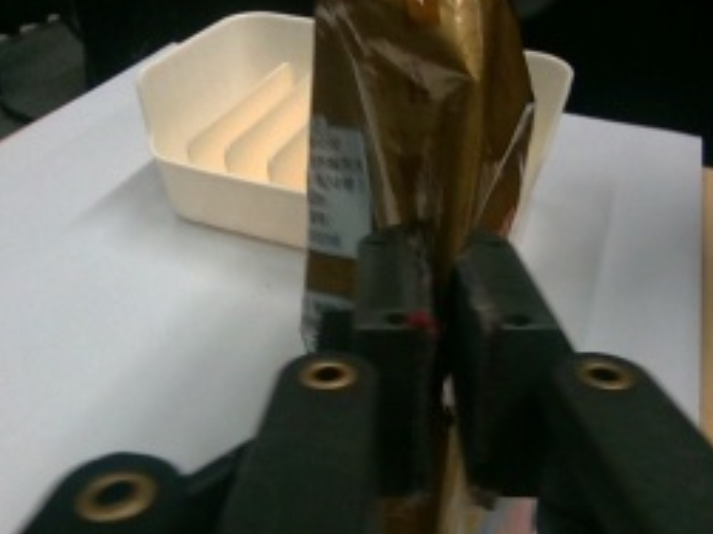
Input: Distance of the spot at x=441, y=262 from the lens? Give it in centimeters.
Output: 10.0
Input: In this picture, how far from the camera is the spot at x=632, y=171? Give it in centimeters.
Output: 44.6
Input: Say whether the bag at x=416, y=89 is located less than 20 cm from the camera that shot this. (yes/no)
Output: Yes
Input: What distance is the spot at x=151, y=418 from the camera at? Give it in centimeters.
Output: 28.4
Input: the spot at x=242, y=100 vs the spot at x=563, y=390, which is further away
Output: spot at x=242, y=100
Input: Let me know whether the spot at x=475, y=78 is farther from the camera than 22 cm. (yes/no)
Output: No
